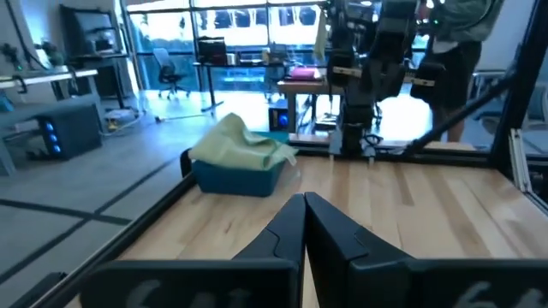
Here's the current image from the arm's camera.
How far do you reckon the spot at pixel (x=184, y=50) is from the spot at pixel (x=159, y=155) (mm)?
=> 2439mm
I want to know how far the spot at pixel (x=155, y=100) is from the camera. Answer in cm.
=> 510.3cm
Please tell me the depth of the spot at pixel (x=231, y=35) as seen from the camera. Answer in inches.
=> 167.8in
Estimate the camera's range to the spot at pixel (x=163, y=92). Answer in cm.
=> 517.8cm
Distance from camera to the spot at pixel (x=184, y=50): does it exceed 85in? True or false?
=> true
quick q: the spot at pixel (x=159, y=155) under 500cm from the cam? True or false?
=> true
